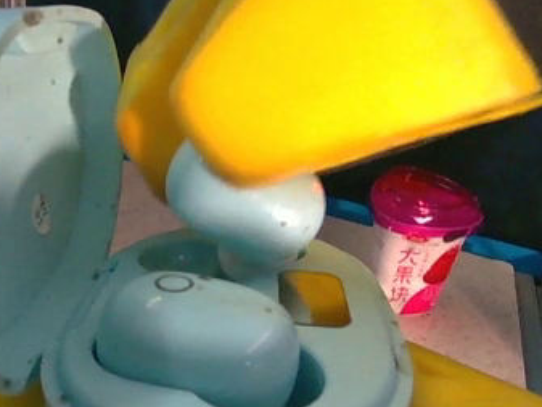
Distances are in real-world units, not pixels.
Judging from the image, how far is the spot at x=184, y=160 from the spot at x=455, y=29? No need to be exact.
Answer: Roughly 0.03 m.
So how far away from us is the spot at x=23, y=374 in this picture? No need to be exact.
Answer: About 0.06 m from the camera.
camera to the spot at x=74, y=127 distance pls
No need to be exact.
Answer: That's 0.08 m.
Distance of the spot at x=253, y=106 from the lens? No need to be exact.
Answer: Estimated at 0.07 m.
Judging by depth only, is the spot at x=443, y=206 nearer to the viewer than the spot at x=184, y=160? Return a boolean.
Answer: False
